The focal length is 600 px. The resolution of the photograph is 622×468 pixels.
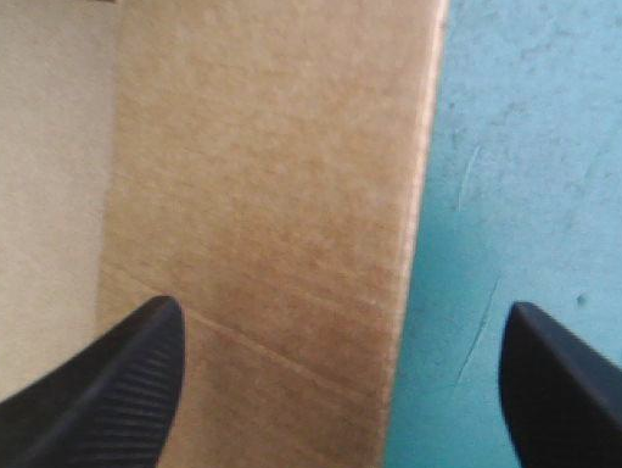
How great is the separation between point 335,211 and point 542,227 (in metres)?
0.133

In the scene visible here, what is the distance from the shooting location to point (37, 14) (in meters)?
0.237

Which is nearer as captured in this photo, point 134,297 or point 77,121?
point 134,297

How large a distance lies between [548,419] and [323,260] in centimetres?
5.0

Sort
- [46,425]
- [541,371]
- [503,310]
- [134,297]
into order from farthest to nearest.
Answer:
[503,310], [134,297], [541,371], [46,425]

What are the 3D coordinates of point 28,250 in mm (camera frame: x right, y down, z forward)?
(-113, 6, 250)

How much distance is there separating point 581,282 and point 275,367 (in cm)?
14.2

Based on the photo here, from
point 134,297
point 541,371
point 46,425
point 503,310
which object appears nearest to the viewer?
point 46,425

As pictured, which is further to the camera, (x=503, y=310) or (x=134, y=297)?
(x=503, y=310)

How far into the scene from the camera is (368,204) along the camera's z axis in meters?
0.116

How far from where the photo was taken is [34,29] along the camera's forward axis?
237 mm

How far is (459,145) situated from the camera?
0.225 meters

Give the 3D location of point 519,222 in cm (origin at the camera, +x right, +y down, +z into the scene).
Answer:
(7.9, -0.4, 22.6)

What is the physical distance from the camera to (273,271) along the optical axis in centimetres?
13.2

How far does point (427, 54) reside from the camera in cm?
10.5

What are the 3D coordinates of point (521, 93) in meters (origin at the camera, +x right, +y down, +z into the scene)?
(0.079, -0.052, 0.219)

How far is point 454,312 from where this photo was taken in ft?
0.768

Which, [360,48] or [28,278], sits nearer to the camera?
[360,48]

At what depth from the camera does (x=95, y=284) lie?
0.248 meters

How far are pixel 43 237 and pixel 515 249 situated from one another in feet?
0.611

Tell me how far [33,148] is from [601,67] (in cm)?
22.1

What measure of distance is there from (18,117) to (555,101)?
0.683 feet

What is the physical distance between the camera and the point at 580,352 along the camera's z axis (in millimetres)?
98
